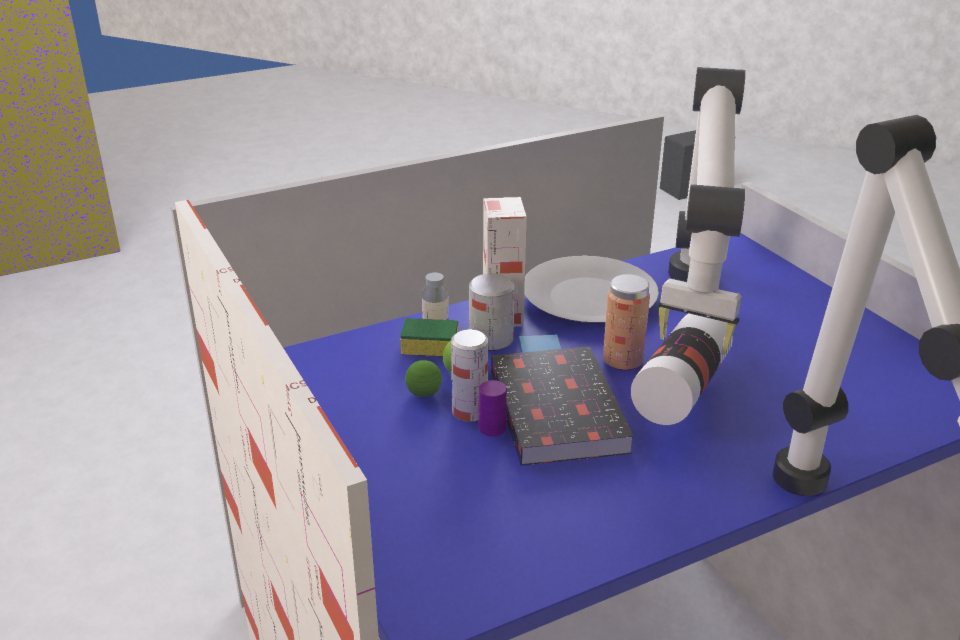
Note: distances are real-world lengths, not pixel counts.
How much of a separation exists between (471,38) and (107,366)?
2.961 m

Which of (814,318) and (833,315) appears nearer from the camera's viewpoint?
(833,315)

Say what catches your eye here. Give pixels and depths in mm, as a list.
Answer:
- bottle [435, 298]: 1656 mm
- can [492, 309]: 1588 mm

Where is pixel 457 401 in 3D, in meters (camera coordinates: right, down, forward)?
(-0.033, 0.120, 1.452)

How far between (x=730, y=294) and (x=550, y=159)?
0.757m

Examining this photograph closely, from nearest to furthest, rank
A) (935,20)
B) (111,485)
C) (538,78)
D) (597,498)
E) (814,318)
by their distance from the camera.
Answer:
(597,498), (814,318), (111,485), (935,20), (538,78)

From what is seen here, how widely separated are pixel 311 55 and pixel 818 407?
5.041 m

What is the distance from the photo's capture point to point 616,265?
185.3cm

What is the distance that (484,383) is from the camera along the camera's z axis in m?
1.428

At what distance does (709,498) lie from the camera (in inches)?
52.18

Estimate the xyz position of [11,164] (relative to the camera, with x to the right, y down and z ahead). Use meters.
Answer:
(-1.645, -0.546, 3.472)

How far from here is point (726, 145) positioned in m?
1.456

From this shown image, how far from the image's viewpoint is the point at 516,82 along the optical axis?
5316 millimetres

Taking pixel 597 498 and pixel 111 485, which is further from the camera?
pixel 111 485

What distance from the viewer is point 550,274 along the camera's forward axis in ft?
6.019

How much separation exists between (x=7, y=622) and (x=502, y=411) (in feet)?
4.870

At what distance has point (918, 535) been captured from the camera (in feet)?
5.825

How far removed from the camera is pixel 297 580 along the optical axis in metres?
1.279
